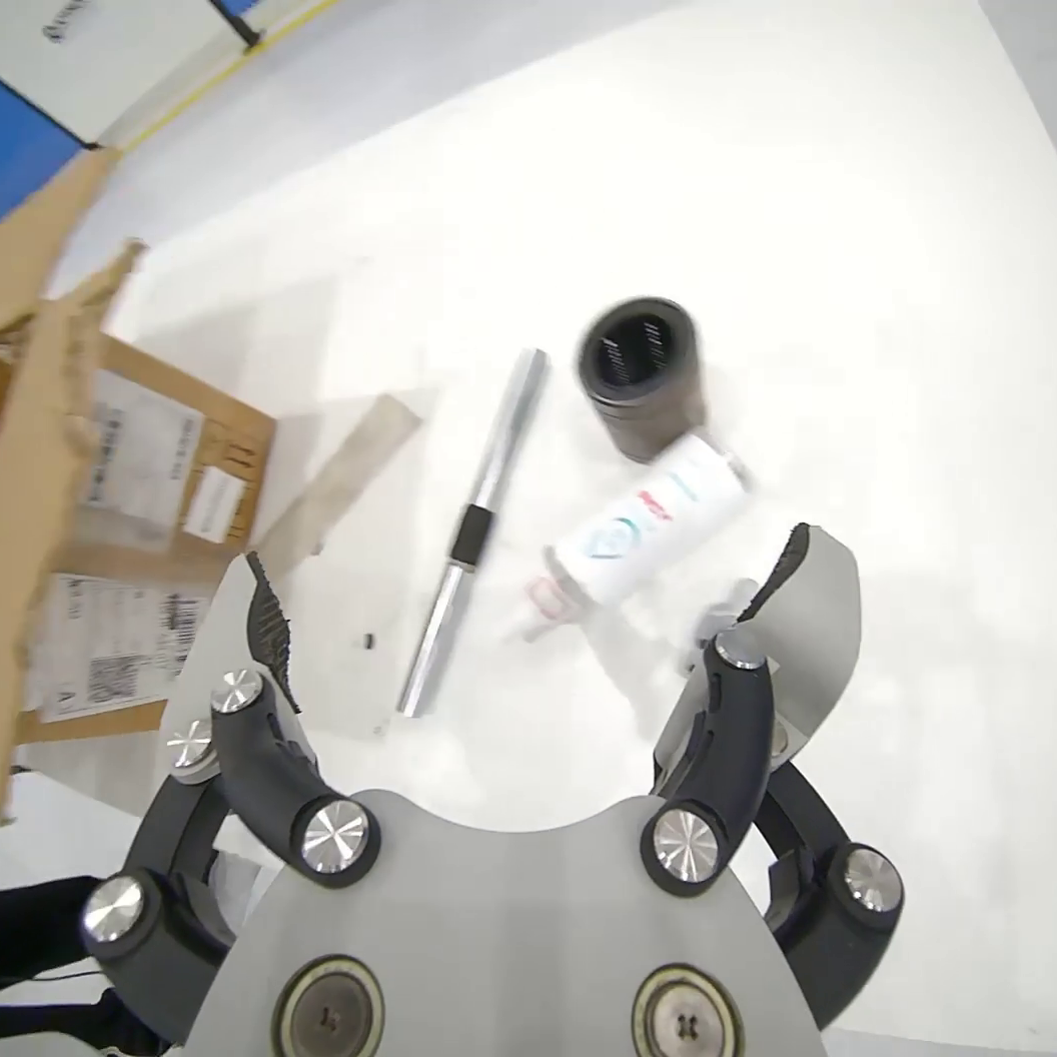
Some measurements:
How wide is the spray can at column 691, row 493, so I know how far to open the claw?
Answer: 3.7 centimetres
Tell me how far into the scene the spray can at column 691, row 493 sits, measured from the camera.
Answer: 20.5 centimetres
